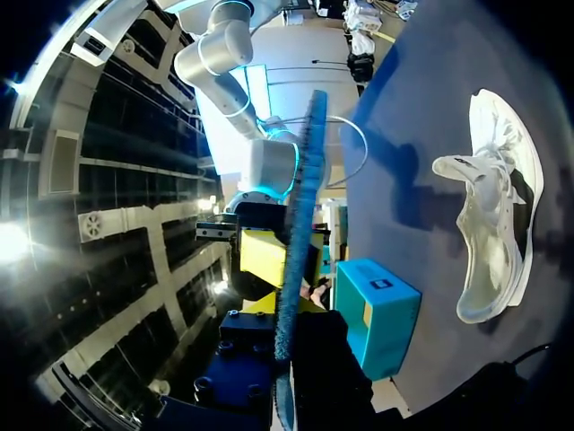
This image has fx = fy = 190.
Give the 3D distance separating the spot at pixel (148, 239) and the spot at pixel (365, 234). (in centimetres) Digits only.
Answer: 423.6
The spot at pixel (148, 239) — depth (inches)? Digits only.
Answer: 132.0
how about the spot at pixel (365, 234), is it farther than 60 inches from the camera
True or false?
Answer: false
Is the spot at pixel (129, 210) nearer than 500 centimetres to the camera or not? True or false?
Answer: true
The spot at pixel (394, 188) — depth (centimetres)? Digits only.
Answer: 48.2
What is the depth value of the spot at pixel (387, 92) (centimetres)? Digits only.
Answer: 39.8
